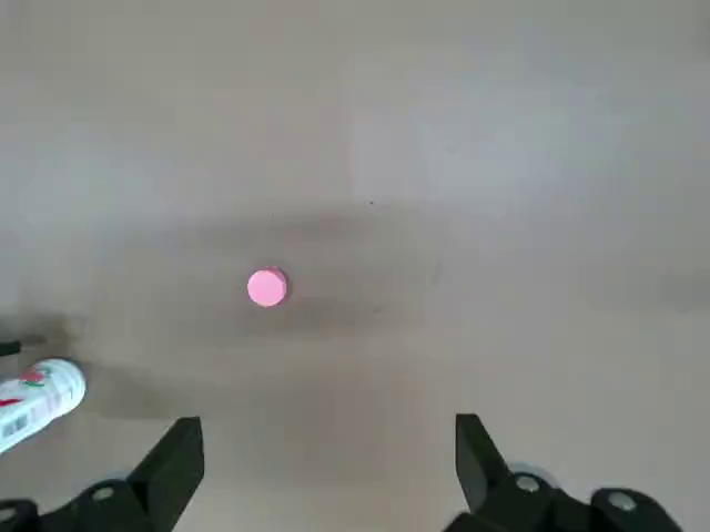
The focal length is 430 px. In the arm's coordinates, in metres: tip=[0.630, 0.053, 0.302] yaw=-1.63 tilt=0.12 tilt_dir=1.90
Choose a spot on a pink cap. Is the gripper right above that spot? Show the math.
Pink cap: pixel (267, 287)
Spot straight below the gripper: (382, 274)
Gap right in the picture ≈ -0.117 m
Gap up in the picture ≈ -0.013 m
Picture right, in the arm's axes = (cos(yaw), sin(yaw)) = (cos(-1.63), sin(-1.63)) = (-0.059, -0.998)
Picture up, in the arm's axes = (-sin(yaw), cos(yaw)) = (0.998, -0.059)
Move = gap right × picture right + gap up × picture up = -0.117 × (-0.059, -0.998) + (-0.013) × (0.998, -0.059) = (-0.006, 0.118) m
Target = tip + move = (0.630, 0.053) + (-0.006, 0.118) = (0.624, 0.171) m
Length of the move = √((-0.006)² + 0.118²) = 0.118 m
Lined up (within 0.02 m)? 0.118 ≥ 0.02, so no
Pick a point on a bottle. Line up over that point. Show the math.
Bottle: pixel (50, 388)
Spot straight below the gripper: (382, 274)
Gap right in the picture ≈ -0.353 m
Gap up in the picture ≈ -0.120 m
Picture right, in the arm's axes = (cos(yaw), sin(yaw)) = (cos(-1.63), sin(-1.63)) = (-0.059, -0.998)
Picture up, in the arm's axes = (-sin(yaw), cos(yaw)) = (0.998, -0.059)
Move = gap right × picture right + gap up × picture up = -0.353 × (-0.059, -0.998) + (-0.120) × (0.998, -0.059) = (-0.099, 0.359) m
Target = tip + move = (0.630, 0.053) + (-0.099, 0.359) = (0.531, 0.412) m
Length of the move = √((-0.099)² + 0.359²) = 0.372 m
Lined up before the move (within 0.02 m)? 0.372 ≥ 0.02, so no
